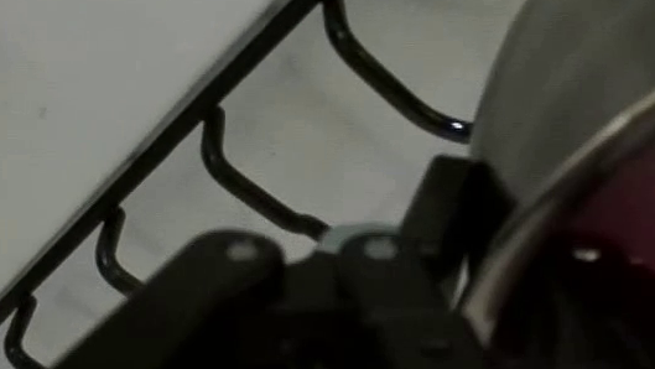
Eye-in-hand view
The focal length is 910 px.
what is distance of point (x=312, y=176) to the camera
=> 13.3in
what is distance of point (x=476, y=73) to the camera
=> 12.6in
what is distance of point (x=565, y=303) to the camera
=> 4.7in
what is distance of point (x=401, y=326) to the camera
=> 4.1in
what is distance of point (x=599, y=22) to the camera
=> 5.2in
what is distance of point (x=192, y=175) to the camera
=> 12.9in
